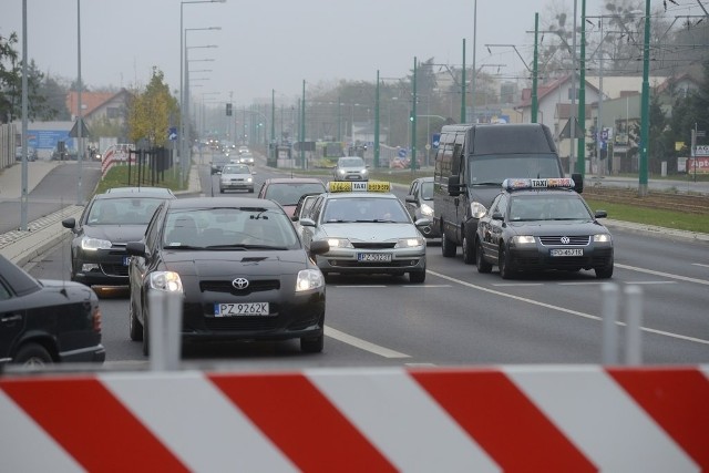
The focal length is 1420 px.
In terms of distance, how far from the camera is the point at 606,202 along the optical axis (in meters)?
54.6

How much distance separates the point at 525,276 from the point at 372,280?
2883 mm

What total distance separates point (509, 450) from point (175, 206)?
10.6 meters

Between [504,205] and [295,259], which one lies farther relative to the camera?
[504,205]

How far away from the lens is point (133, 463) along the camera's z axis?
4.45 m

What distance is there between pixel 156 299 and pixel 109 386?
318 millimetres

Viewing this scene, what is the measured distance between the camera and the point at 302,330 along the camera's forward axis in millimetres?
13297

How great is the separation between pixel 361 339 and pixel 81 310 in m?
5.51

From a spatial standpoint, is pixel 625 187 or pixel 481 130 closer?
pixel 481 130

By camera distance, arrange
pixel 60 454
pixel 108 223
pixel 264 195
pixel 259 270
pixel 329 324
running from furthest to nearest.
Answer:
pixel 264 195 → pixel 108 223 → pixel 329 324 → pixel 259 270 → pixel 60 454

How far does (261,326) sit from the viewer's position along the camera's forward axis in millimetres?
13172

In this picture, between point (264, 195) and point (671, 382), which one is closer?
point (671, 382)

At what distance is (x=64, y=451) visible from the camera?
14.5 feet

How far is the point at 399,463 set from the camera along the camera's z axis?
180 inches

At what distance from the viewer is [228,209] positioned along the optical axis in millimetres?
14812

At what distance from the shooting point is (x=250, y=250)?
13.9m

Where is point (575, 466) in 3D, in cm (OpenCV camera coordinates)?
(73, 76, 468)

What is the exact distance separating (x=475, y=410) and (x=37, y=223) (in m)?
37.2

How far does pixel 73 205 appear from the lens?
53062 millimetres

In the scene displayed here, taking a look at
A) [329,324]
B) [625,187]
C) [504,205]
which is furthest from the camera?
[625,187]

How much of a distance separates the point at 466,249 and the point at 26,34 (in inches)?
556

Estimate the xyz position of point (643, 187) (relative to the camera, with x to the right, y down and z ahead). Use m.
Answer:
(11.41, -1.93, 56.19)

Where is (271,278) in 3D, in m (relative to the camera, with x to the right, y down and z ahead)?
(-0.77, 0.39, 13.20)
